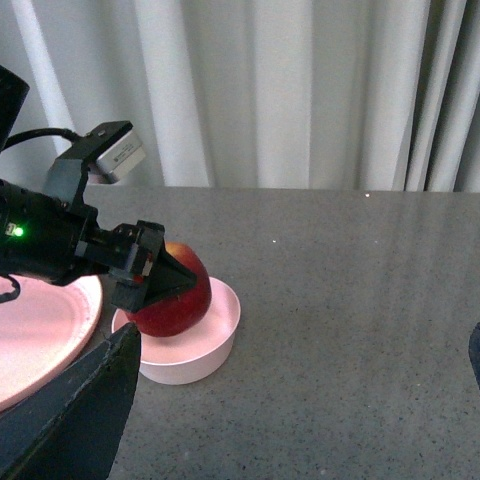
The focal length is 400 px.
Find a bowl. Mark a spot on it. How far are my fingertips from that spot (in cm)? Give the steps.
Where the fingertips would meet: pixel (303, 334), depth ≈ 10.0 cm
Bowl: pixel (188, 362), depth ≈ 34.8 cm
Forward = object depth - fingertip depth = 34.8 - 10.0 = 24.8 cm
Right of the fingertips ≈ -8.1 cm
Down from the fingertips ≈ 8.1 cm
Total distance = √(forward² + right² + down²) = √(24.8² + (-8.1)² + 8.1²) = 27.3 cm
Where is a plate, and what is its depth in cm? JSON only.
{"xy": [13, 345], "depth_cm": 40.5}
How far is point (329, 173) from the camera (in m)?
0.713
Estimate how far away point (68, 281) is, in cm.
27.0
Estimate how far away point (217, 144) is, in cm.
72.3
